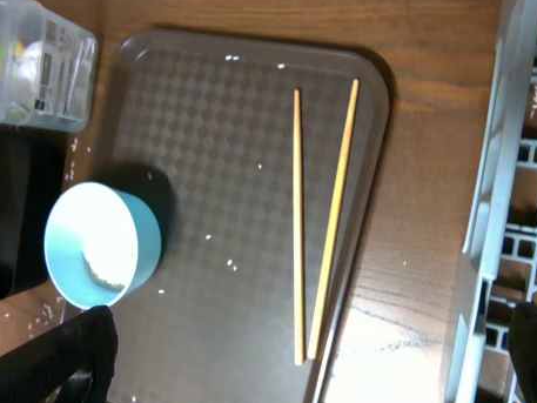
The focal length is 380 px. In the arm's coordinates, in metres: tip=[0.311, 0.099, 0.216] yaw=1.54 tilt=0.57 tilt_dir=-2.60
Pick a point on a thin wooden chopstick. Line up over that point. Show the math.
Thin wooden chopstick: at (335, 212)
Spot straight below the gripper: (409, 252)
Error right in the image: about -0.061 m
Error up in the image: about 0.032 m
Image right, in the arm's axes = (cos(yaw), sin(yaw)) = (cos(1.54), sin(1.54)) = (0.031, 1.000)
Image up, in the arm's axes = (-sin(yaw), cos(yaw)) = (-1.000, 0.031)
Move = error right * image right + error up * image up = -0.061 * (0.031, 1.000) + 0.032 * (-1.000, 0.031) = (-0.034, -0.060) m
Goal = tip + move = (0.311, 0.099) + (-0.034, -0.060) = (0.277, 0.039) m
Distance to move = sqrt((-0.034)^2 + (-0.060)^2) = 0.069 m
Lined up already (within 0.02 m)? 0.069 >= 0.02, so no
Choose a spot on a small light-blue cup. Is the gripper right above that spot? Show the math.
Small light-blue cup: at (95, 209)
Spot straight below the gripper: (409, 252)
Error right in the image: about -0.306 m
Error up in the image: about 0.034 m
Image right, in the arm's axes = (cos(yaw), sin(yaw)) = (cos(1.54), sin(1.54)) = (0.031, 1.000)
Image up, in the arm's axes = (-sin(yaw), cos(yaw)) = (-1.000, 0.031)
Move = error right * image right + error up * image up = -0.306 * (0.031, 1.000) + 0.034 * (-1.000, 0.031) = (-0.043, -0.305) m
Goal = tip + move = (0.311, 0.099) + (-0.043, -0.305) = (0.268, -0.206) m
Distance to move = sqrt((-0.043)^2 + (-0.305)^2) = 0.308 m
Lined up (within 0.02 m)? 0.308 >= 0.02, so no
